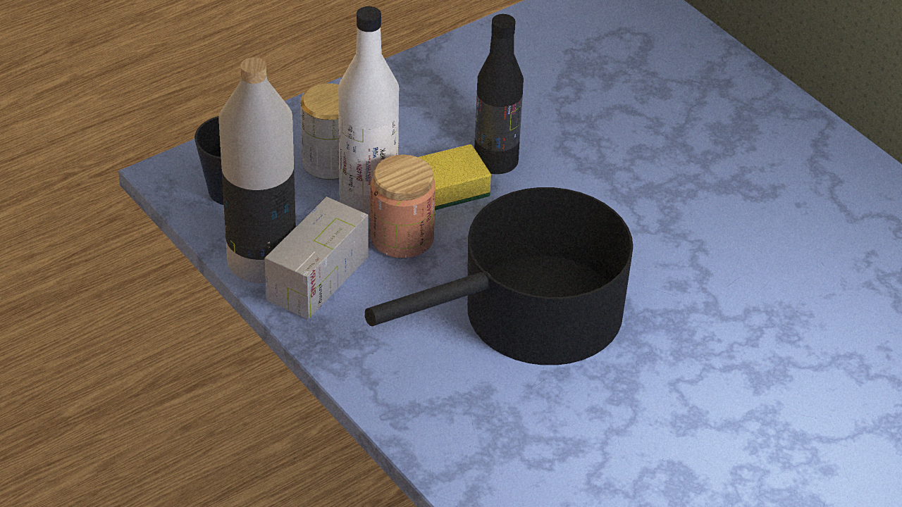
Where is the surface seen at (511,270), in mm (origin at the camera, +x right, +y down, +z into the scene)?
(77, 22, 2730)

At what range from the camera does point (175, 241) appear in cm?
278.9

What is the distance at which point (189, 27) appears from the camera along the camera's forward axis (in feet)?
14.800

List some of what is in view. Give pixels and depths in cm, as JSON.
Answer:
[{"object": "bottle", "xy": [499, 101], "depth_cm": 278.8}]

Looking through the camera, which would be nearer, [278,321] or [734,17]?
[278,321]

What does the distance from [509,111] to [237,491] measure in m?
1.064

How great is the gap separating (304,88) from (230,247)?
1.715 m

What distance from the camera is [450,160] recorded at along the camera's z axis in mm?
2831

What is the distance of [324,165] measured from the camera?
283.4 cm

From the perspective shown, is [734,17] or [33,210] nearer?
[734,17]

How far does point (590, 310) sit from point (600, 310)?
16 millimetres

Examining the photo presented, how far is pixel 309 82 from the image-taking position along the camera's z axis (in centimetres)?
438.7

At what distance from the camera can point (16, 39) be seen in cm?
446.7

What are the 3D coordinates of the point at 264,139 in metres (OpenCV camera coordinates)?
(-0.220, -0.135, 2.550)

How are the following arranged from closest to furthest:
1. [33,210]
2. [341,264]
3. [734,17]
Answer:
[341,264]
[734,17]
[33,210]

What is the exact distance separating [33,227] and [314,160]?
135.5 cm

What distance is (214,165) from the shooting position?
9.039 ft

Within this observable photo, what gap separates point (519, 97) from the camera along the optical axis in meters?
2.800
